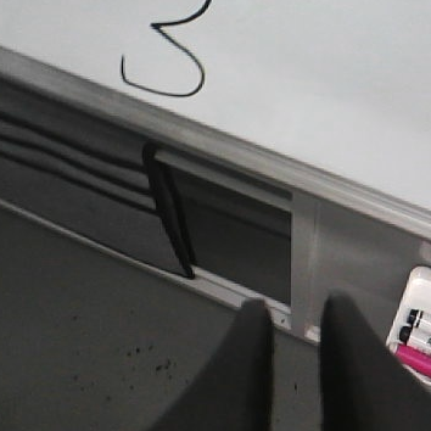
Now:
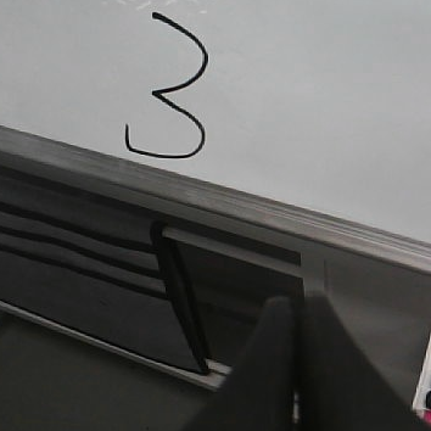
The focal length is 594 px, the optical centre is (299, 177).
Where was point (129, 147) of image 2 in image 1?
[125, 80]
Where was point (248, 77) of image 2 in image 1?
[253, 21]
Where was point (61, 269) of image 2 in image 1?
[50, 175]
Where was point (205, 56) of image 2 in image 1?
out of view
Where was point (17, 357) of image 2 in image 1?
[4, 238]
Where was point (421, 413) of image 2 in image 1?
[395, 346]
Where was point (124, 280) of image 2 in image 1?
[114, 193]
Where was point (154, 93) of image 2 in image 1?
[152, 25]
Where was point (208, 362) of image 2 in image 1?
[194, 268]
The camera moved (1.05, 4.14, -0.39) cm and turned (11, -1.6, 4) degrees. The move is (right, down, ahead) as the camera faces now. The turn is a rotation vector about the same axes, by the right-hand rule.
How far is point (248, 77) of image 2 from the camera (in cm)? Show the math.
Same point in image 1: (253, 21)
Lens distortion: small
Without the rotation = (253, 21) rotated by (-11, 1.6, -4) degrees = (264, 141)
Disparity in y = 141 - 77 = 64 px
Pixels from centre = 141 - 177 = -36 px
Depth = (focal length * move down - pixels from centre * move ahead) / disparity = (594 * 4.14 - (-36) * (-0.39)) / 64 = (2459.16 - 14.04) / 64 = 2445.12 / 64 = 38.2 cm
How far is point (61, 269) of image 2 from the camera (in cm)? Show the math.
Same point in image 1: (50, 175)
Lens distortion: small
Without the rotation = (50, 175) rotated by (-11, 1.6, -4) degrees = (69, 307)
Disparity in y = 307 - 269 = 38 px
Pixels from centre = 307 - 177 = 130 px
Depth = (focal length * move down - pixels from centre * move ahead) / disparity = (594 * 4.14 - 130 * (-0.39)) / 38 = (2459.16 - (-50.7)) / 38 = 2509.86 / 38 = 66.0 cm
